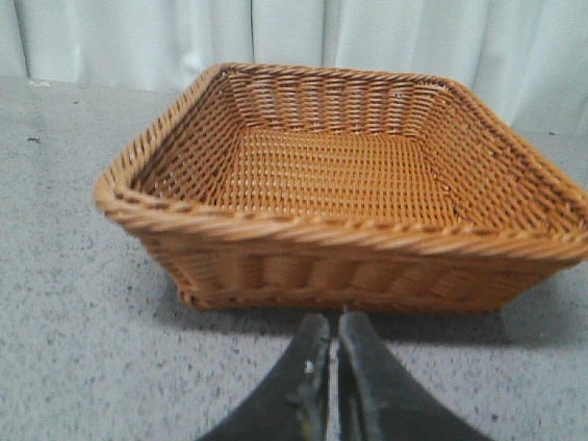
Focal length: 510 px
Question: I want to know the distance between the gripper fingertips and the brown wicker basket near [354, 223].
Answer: 10.7 centimetres, roughly.

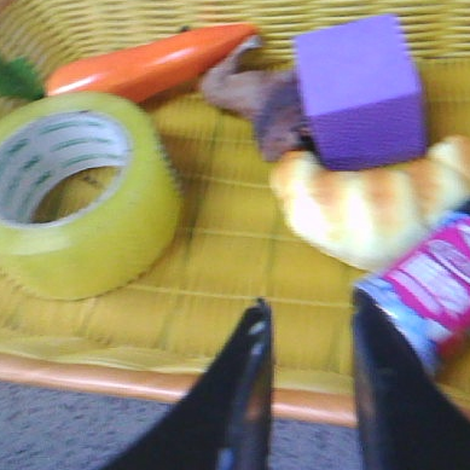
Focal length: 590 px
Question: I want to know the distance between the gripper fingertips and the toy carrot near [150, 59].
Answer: 30.6 centimetres, roughly.

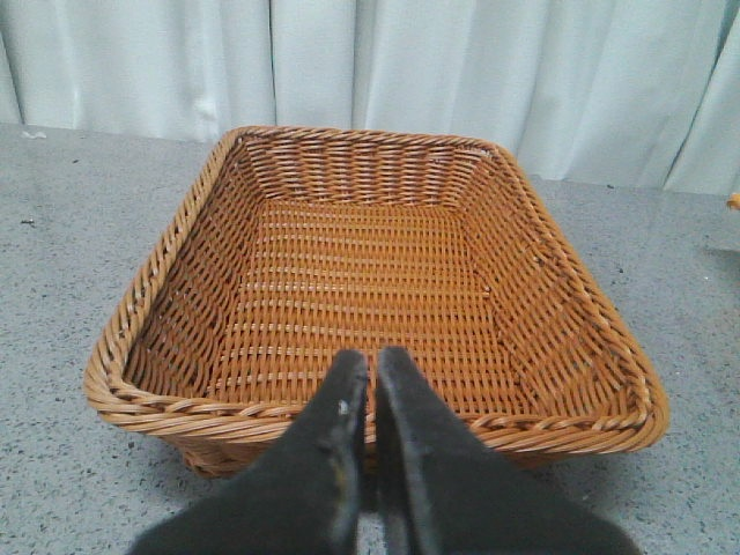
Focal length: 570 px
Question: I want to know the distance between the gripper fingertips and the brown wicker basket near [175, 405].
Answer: 12.0 centimetres, roughly.

